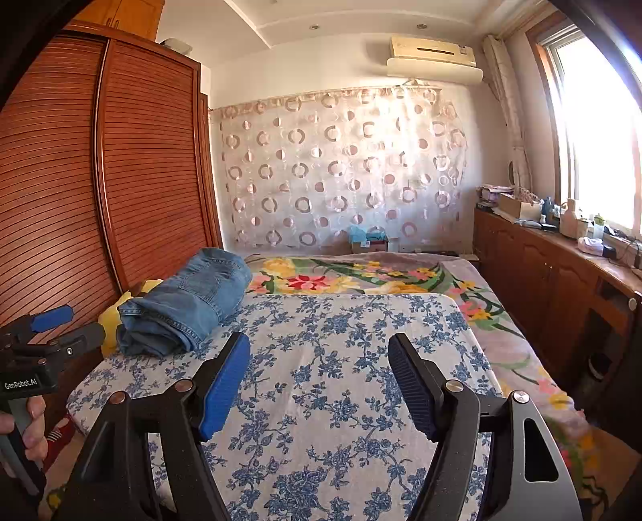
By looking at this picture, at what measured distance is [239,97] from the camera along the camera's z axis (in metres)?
1.962

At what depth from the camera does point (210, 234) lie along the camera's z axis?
150.0cm

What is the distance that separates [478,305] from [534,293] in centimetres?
58.8

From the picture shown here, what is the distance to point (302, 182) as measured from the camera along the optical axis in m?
2.191

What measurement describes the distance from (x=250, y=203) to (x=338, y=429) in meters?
2.392

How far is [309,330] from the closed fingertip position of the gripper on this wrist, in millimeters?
327

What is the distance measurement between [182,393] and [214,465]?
0.212 m

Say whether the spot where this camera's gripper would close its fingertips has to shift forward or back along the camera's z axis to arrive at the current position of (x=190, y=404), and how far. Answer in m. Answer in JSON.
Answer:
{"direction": "back", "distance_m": 0.062}

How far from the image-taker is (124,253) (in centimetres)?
85.2

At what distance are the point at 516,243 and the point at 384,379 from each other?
1640 mm

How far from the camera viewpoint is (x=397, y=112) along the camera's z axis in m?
1.788

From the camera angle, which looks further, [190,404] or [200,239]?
[200,239]

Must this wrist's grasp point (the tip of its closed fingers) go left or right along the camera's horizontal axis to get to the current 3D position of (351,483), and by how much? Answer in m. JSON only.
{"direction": "right", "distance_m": 0.029}

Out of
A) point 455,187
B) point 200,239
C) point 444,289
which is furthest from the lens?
point 455,187

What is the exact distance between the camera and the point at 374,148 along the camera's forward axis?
1.962 metres

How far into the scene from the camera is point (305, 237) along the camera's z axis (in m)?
2.384

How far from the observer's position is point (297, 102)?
190.8 centimetres

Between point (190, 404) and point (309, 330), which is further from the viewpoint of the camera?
point (309, 330)

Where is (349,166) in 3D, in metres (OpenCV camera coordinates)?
(0.264, -0.956, 2.070)

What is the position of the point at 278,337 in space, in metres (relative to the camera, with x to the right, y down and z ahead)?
(-0.072, 0.110, 0.438)

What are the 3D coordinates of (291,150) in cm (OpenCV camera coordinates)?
(-25.1, -112.5, 209.4)

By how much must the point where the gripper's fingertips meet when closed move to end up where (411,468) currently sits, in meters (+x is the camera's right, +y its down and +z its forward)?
(0.087, 0.149, 0.051)

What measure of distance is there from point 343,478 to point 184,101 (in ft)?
5.625

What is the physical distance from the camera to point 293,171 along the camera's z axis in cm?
216.7

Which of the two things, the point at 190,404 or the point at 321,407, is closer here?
the point at 190,404

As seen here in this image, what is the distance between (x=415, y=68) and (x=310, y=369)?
7.574ft

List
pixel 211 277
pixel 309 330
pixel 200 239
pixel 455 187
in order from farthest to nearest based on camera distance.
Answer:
pixel 455 187 → pixel 200 239 → pixel 211 277 → pixel 309 330
